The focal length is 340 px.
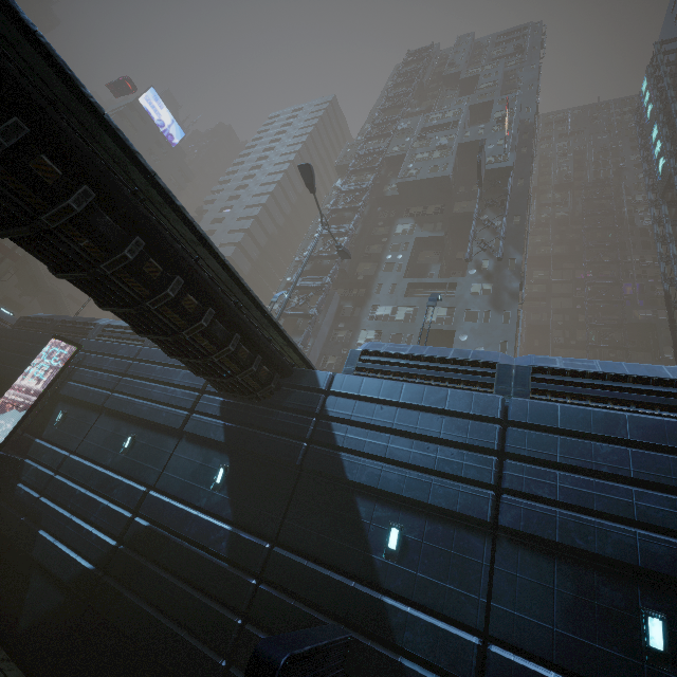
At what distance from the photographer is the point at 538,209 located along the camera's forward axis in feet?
217

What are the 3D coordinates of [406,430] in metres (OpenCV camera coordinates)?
(2.17, 2.90, 10.74)

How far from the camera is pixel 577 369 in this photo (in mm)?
10445

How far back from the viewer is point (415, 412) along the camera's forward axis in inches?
432

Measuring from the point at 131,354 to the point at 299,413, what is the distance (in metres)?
11.6

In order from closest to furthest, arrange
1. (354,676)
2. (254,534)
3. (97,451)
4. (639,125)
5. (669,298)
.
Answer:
1. (354,676)
2. (254,534)
3. (97,451)
4. (669,298)
5. (639,125)

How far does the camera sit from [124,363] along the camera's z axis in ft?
60.2

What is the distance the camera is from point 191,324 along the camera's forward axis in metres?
9.78

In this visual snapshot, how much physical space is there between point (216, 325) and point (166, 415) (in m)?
7.12

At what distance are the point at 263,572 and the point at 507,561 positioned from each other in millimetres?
6664

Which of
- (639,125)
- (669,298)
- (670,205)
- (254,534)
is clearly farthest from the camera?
(639,125)

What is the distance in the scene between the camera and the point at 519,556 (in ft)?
26.9

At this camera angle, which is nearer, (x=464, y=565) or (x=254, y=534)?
(x=464, y=565)

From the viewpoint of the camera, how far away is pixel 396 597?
880 centimetres

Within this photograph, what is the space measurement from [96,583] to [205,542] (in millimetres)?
4477

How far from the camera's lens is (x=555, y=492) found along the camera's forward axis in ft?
27.9

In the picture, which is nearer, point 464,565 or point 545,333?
point 464,565

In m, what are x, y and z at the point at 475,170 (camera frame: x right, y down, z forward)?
(16.14, -19.75, 39.88)

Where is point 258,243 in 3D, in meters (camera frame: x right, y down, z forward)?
(-12.77, -15.14, 54.12)

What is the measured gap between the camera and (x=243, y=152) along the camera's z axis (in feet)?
231

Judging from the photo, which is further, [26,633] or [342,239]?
[342,239]

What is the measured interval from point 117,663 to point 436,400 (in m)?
12.5

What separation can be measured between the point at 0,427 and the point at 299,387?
61.6ft
